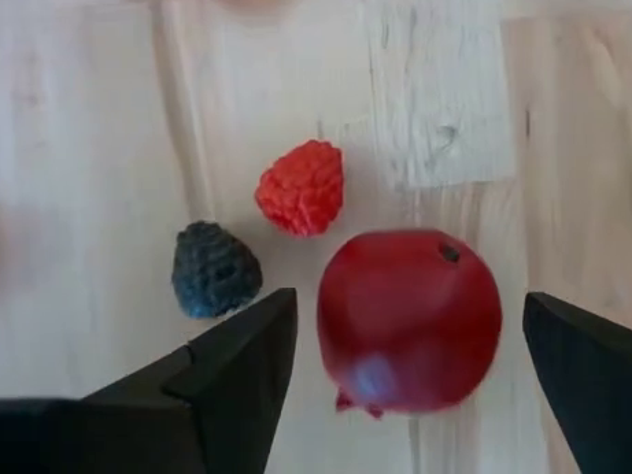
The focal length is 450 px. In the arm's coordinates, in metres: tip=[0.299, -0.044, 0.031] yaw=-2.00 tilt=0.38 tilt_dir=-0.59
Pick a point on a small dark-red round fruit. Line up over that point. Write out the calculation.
Small dark-red round fruit: at (409, 321)
Where the gripper would land: (413, 308)
Error right in the image ≈ -0.003 m
Error up in the image ≈ 0.000 m
Image right, in the arm's axes = (cos(yaw), sin(yaw)) = (cos(-2.00), sin(-2.00)) = (-0.416, -0.909)
Image up, in the arm's axes = (-sin(yaw), cos(yaw)) = (0.909, -0.416)
Move = error right × image right + error up × image up = -0.003 × (-0.416, -0.909) + 0.000 × (0.909, -0.416) = (0.001, 0.003) m
Target = tip + move = (0.299, -0.044) + (0.001, 0.003) = (0.300, -0.041) m
Length of the move = √(0.001² + 0.003²) = 0.003 m
Lined up already (within 0.02 m)? 0.003 < 0.02, so yes
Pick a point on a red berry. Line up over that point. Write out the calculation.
Red berry: at (300, 186)
Where the gripper would land: (413, 308)
Error right in the image ≈ -0.028 m
Error up in the image ≈ 0.031 m
Image right, in the arm's axes = (cos(yaw), sin(yaw)) = (cos(-2.00), sin(-2.00)) = (-0.416, -0.909)
Image up, in the arm's axes = (-sin(yaw), cos(yaw)) = (0.909, -0.416)
Move = error right × image right + error up × image up = -0.028 × (-0.416, -0.909) + 0.031 × (0.909, -0.416) = (0.040, 0.013) m
Target = tip + move = (0.299, -0.044) + (0.040, 0.013) = (0.339, -0.031) m
Length of the move = √(0.040² + 0.013²) = 0.042 m
Lined up already (within 0.02 m)? 0.042 ≥ 0.02, so no
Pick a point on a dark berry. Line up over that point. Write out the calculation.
Dark berry: at (215, 267)
Where the gripper would land: (413, 308)
Error right in the image ≈ -0.051 m
Error up in the image ≈ 0.011 m
Image right, in the arm's axes = (cos(yaw), sin(yaw)) = (cos(-2.00), sin(-2.00)) = (-0.416, -0.909)
Image up, in the arm's axes = (-sin(yaw), cos(yaw)) = (0.909, -0.416)
Move = error right × image right + error up × image up = -0.051 × (-0.416, -0.909) + 0.011 × (0.909, -0.416) = (0.031, 0.042) m
Target = tip + move = (0.299, -0.044) + (0.031, 0.042) = (0.330, -0.002) m
Length of the move = √(0.031² + 0.042²) = 0.052 m
Lined up already (within 0.02 m)? 0.052 ≥ 0.02, so no
